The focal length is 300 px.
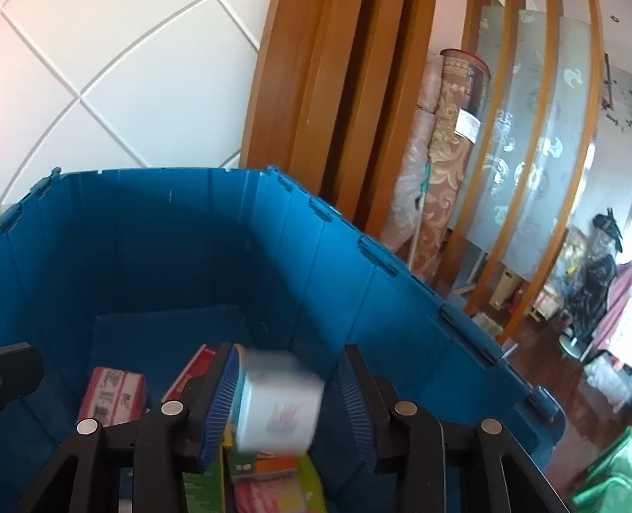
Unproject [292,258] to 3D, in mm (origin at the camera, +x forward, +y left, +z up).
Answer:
(407, 32, -3)

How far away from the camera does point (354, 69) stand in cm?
66.2

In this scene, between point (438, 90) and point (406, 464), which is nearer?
point (406, 464)

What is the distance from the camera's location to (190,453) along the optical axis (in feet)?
0.192

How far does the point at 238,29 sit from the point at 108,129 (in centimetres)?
40.2

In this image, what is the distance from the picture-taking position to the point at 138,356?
415 millimetres

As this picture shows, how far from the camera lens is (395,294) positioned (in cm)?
25.2

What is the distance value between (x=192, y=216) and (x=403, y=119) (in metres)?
0.650

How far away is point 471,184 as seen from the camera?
1.060 meters

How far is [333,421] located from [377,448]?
284mm

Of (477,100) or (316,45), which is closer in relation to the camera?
(316,45)

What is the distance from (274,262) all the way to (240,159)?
0.364m

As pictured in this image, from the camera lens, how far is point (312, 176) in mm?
736

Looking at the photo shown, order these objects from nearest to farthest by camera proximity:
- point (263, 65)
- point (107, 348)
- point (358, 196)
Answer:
point (107, 348)
point (263, 65)
point (358, 196)

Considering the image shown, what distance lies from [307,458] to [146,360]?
304 mm

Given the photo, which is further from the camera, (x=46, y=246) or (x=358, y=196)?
(x=358, y=196)

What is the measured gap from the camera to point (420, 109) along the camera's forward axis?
0.846 meters

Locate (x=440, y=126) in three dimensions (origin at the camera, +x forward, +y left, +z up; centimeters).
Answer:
(89.2, -43.7, 45.0)

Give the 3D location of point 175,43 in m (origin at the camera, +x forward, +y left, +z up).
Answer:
(0.510, 0.313, 0.513)

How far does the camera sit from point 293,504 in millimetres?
260

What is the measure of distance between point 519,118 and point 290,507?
4.502ft

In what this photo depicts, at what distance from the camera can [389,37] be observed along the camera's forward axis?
2.040 ft

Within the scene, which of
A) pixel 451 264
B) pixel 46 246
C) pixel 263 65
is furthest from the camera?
pixel 451 264
